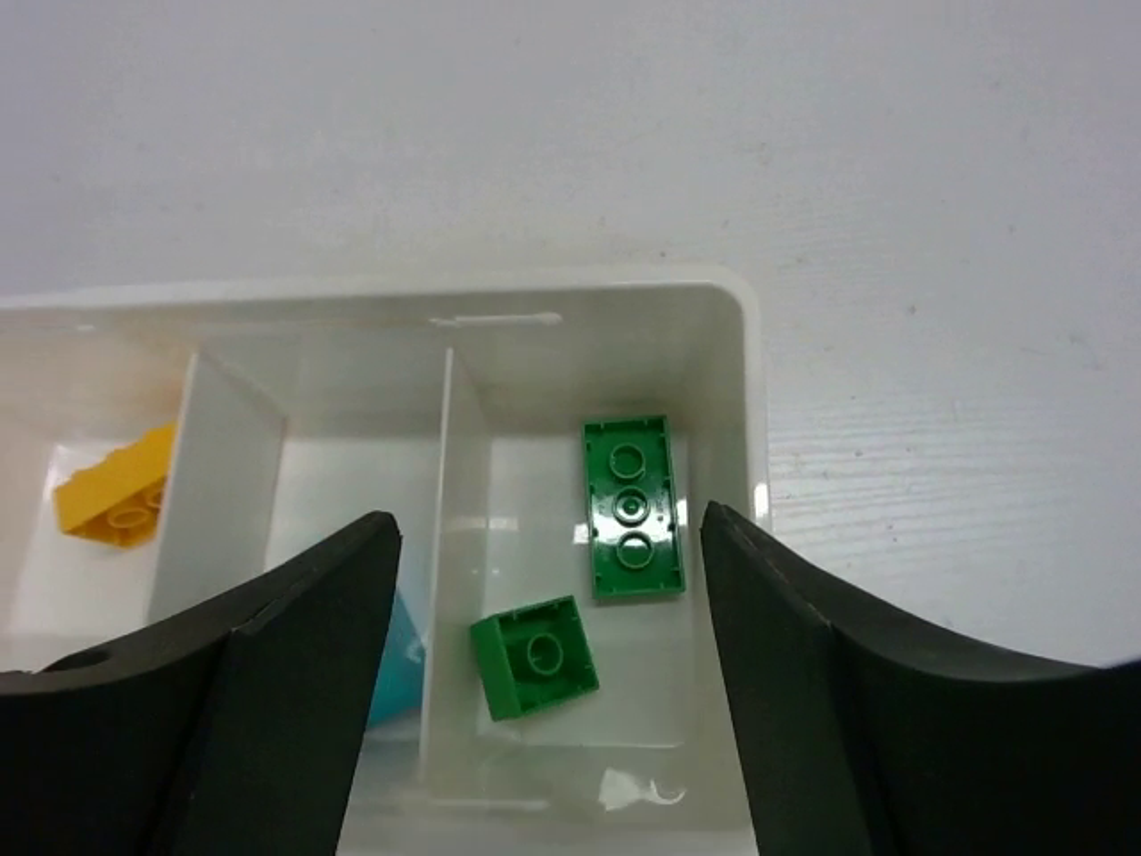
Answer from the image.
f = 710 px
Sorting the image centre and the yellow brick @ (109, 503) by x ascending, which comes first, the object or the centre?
The object

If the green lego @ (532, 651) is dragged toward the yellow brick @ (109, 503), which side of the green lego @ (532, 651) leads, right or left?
Left

